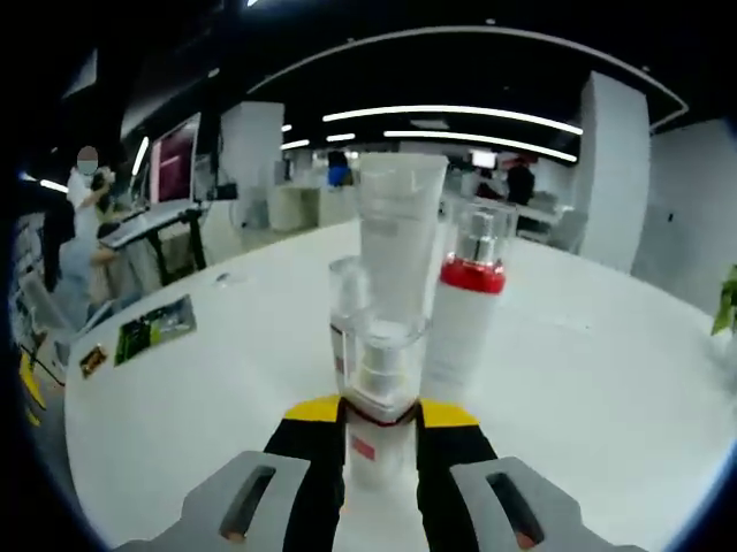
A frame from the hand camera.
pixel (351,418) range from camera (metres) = 0.10
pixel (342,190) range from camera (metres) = 2.45
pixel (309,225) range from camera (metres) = 3.31
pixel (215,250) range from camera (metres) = 1.55
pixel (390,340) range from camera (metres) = 0.08
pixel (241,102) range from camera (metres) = 2.62
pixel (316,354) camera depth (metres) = 0.24
